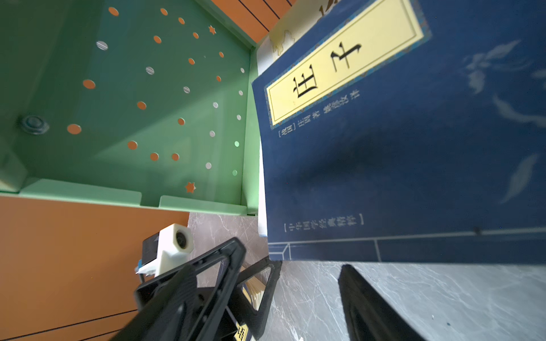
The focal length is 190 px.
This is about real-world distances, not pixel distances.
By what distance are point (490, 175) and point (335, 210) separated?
5.9 centimetres

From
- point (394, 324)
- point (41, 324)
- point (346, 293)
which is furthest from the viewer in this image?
point (41, 324)

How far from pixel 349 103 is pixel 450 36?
4.4cm

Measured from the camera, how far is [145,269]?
20.2 centimetres

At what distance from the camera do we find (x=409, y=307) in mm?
182

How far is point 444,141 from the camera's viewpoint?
0.076 metres

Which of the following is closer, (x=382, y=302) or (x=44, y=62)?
(x=382, y=302)

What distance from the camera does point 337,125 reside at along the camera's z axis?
0.109 meters

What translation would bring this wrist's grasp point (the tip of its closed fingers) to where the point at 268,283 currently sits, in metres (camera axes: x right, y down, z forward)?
(0.000, 0.072, 0.119)

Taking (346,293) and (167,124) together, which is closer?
(346,293)

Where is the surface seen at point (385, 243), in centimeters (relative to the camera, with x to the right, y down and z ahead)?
(5.3, 3.2, 8.6)

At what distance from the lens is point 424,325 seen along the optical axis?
0.565 ft

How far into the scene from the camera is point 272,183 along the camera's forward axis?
13.8cm

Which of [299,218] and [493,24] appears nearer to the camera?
[493,24]

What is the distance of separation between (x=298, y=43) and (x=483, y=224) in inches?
5.11

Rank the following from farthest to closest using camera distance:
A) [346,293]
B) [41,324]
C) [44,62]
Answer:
[41,324] > [44,62] > [346,293]

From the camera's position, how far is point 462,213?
0.070 metres

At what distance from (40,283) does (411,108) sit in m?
0.669

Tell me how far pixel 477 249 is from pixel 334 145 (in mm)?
67

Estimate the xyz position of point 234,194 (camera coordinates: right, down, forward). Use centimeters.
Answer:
(-3.2, 2.5, 18.9)

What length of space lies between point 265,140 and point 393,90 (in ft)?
0.279

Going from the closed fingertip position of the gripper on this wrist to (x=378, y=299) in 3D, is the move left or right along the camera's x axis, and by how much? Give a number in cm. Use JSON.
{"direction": "right", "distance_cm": 4.0}

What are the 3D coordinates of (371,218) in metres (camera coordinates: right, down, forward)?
(0.050, 0.023, 0.091)

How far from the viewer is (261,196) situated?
6.42 inches

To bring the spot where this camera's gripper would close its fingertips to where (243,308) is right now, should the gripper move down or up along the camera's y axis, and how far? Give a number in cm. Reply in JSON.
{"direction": "down", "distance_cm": 9.7}

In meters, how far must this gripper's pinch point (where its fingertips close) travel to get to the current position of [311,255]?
0.029

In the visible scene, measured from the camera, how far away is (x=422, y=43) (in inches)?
3.38
